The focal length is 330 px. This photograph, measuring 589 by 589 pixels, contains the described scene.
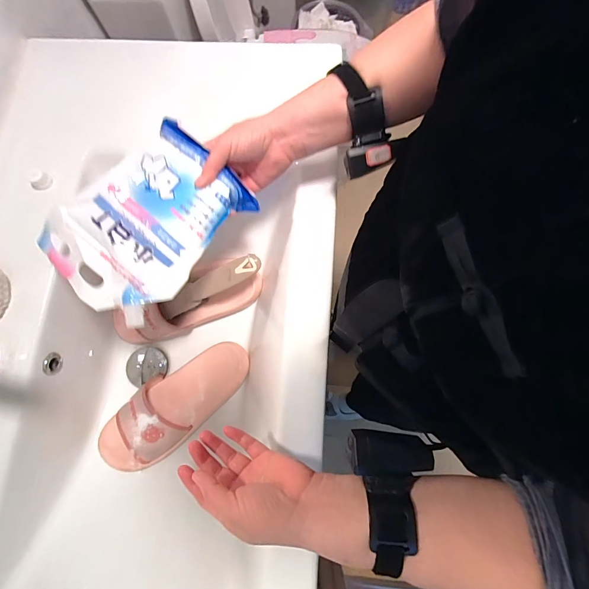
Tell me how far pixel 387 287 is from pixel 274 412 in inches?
12.93

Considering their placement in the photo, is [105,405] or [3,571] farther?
[105,405]

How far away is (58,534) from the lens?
0.44m

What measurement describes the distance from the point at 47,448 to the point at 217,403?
0.26m

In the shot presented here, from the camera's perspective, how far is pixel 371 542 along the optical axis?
0.25 m

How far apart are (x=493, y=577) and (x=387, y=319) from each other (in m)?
0.19

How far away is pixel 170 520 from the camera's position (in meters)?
0.46

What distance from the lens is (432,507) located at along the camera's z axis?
0.26m

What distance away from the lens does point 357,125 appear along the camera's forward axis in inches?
13.97

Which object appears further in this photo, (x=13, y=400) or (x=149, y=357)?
(x=149, y=357)

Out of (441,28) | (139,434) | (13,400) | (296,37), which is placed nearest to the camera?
(441,28)

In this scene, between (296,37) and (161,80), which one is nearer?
(161,80)

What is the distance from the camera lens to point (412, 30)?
31.7 centimetres

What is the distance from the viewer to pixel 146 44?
1.729 ft

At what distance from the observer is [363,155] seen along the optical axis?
1.223 feet

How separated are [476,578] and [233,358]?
397 mm

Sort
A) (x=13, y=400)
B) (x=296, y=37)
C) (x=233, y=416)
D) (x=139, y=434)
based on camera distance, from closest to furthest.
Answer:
(x=13, y=400) → (x=139, y=434) → (x=233, y=416) → (x=296, y=37)

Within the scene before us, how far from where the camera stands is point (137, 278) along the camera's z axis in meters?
0.37

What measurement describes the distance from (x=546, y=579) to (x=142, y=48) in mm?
781

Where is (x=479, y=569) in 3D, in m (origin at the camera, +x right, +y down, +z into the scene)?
(0.131, 0.194, 0.233)

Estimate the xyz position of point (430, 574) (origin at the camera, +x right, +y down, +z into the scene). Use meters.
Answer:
(0.100, 0.205, 0.242)

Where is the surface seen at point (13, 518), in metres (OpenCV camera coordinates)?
(-0.381, 0.304, 0.447)

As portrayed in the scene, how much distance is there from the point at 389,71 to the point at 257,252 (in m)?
0.29
